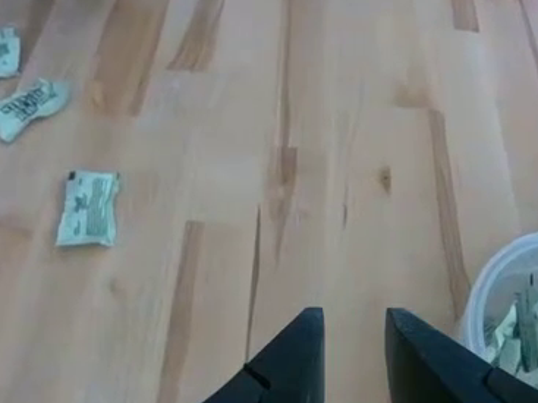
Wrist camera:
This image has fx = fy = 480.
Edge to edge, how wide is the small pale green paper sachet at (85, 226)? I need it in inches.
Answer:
1.2in
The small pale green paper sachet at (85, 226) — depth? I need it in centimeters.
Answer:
28.4cm
